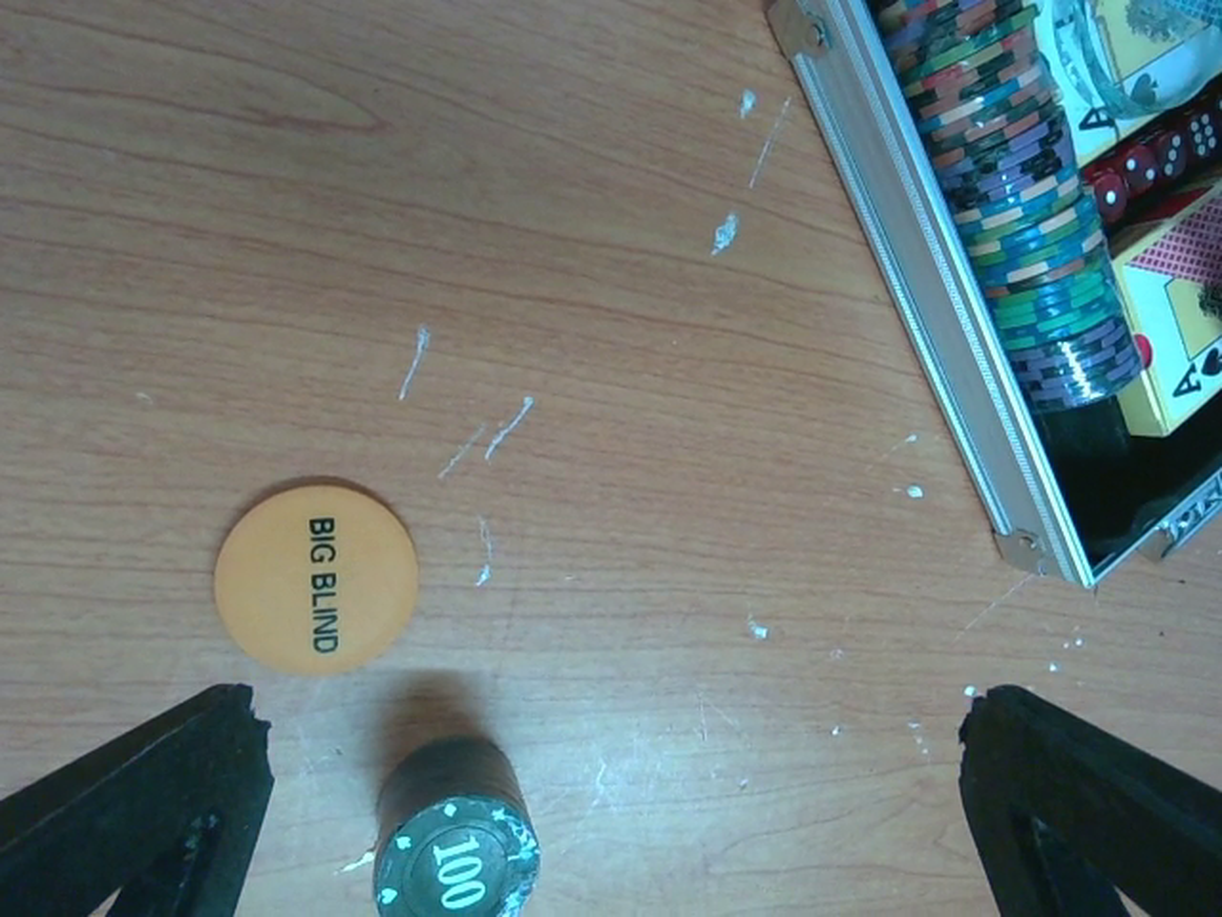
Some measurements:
1. open gripper how much for the orange disc? I need it in cm.
4.8 centimeters
2. what depth is the orange disc at
I need it in cm.
18.7 centimeters
